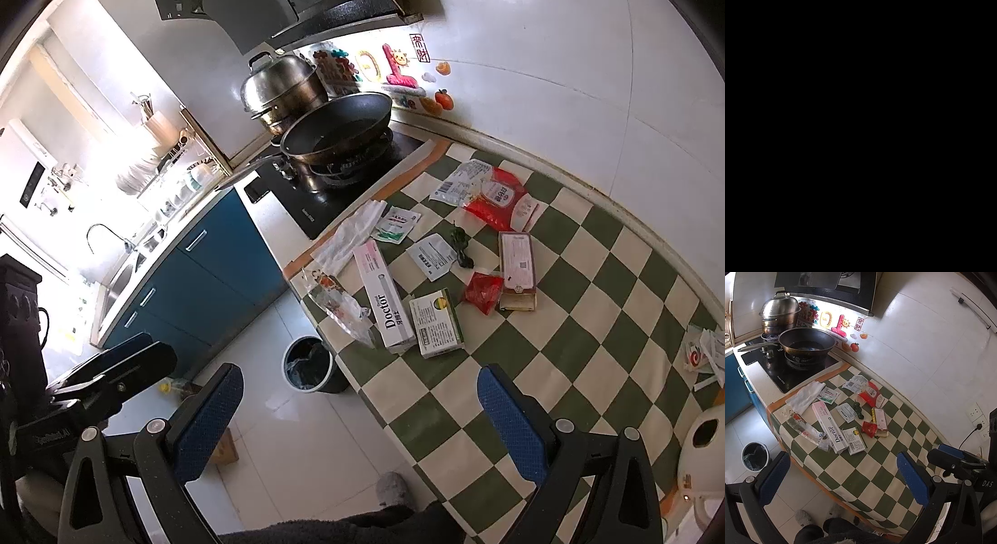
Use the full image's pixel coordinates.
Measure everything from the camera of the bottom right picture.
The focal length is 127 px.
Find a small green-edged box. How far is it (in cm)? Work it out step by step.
Pixel: (854, 440)
Endpoints: (850, 428), (858, 452)
Size in the image = √((858 − 850)² + (452 − 428)²) = 25 px
Real size ≈ 9.7 cm
Depth = focal length × real size / size in the image = 127 × 9.7 / 25 = 49.3 cm
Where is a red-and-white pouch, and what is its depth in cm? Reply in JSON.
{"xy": [870, 394], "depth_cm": 64.2}
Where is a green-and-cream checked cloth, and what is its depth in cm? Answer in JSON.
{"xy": [863, 466], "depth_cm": 43.7}
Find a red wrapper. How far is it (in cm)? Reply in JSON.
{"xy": [868, 428], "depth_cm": 52.3}
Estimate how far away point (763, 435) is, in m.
1.09
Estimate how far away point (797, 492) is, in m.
0.91
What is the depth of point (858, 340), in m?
0.66
